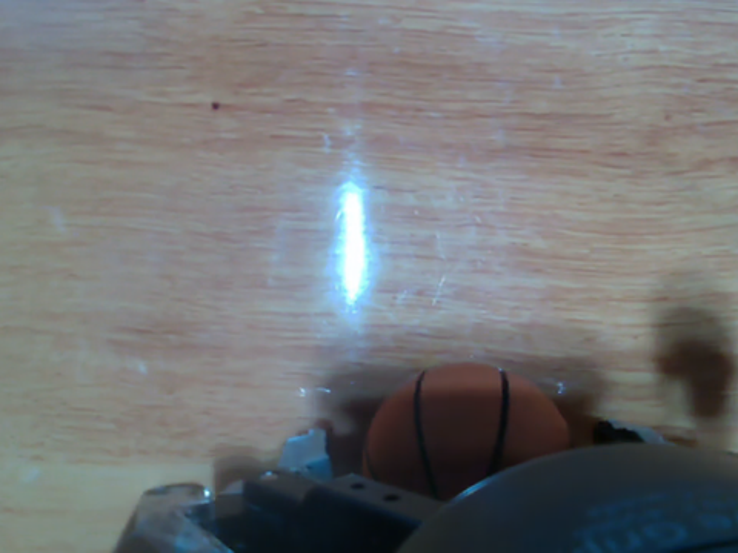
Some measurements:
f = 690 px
what's the real distance pixel [715, 360] to pixel [362, 142]
[centimeters] A rough figure will do. 14cm
depth of pixel [715, 360]
[centimeters] A rough figure will do. 24cm
Distance of pixel [362, 142] from the lens (centimeters)? A rough figure will do. 24cm
Quick one: depth of pixel [286, 400] (centimeters)? A rough figure will do. 23cm
Measure pixel [545, 31] to pixel [36, 246], straight line. [centimeters] A rough figure will do. 19cm
i need the depth for pixel [36, 246]
[centimeters] A rough figure will do. 24cm
Depth reading at pixel [545, 31] (centimeters)? A rough figure will do. 24cm
Camera-to-pixel [128, 383] range (centimeters)? A rough figure will do. 23cm
